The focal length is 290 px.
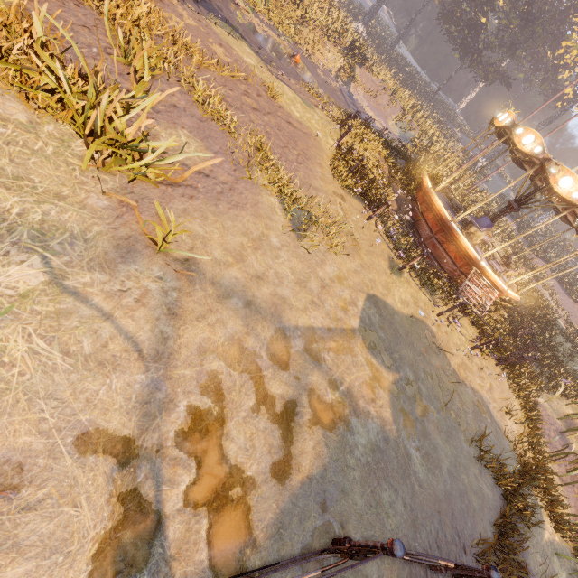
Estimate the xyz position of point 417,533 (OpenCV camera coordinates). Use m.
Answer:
(2.03, 3.85, 4.55)

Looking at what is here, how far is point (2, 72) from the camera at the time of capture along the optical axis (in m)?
3.44

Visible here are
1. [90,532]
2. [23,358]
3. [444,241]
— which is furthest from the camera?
[444,241]

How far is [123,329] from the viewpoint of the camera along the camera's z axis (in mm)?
3189

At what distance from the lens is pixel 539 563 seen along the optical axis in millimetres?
6457

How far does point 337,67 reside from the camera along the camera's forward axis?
912 inches

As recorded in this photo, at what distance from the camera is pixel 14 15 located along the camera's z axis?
416 cm

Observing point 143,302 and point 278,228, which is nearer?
point 143,302

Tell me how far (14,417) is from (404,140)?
89.8 feet

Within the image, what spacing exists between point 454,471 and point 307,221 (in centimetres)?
624

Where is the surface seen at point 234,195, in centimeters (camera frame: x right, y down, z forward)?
(-108, -185, 572)

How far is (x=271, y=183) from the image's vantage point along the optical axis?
6926 millimetres

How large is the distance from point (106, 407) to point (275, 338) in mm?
2505

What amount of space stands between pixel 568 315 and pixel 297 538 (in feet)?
107

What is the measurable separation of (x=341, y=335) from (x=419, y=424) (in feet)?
8.27

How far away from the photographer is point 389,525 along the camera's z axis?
14.1 ft

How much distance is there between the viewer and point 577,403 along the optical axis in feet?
43.9

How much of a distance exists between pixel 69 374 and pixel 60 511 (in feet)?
3.58

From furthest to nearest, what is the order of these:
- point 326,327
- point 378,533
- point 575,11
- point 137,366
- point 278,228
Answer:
point 575,11 > point 278,228 > point 326,327 > point 378,533 > point 137,366

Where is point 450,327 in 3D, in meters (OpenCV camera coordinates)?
(5.50, 1.31, 9.86)

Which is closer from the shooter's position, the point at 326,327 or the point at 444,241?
the point at 326,327

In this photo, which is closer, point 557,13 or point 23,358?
point 23,358

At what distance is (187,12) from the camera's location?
29.3 ft
